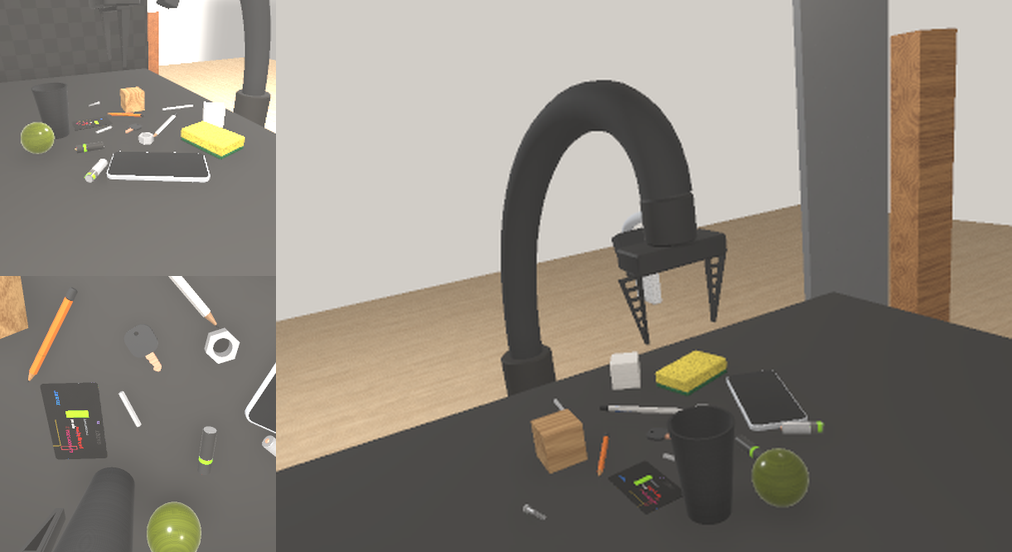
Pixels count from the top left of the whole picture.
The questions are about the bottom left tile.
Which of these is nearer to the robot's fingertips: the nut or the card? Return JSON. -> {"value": "nut"}
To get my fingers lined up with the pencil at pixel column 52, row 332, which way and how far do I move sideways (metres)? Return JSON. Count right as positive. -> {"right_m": -0.102}
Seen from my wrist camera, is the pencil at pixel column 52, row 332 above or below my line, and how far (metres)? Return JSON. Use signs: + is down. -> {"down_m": -0.050}
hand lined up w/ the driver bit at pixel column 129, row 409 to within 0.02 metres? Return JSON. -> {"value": false}
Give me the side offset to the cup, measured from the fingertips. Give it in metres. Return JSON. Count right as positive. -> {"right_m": -0.059}
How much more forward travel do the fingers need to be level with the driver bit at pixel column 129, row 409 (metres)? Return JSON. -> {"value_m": 0.142}
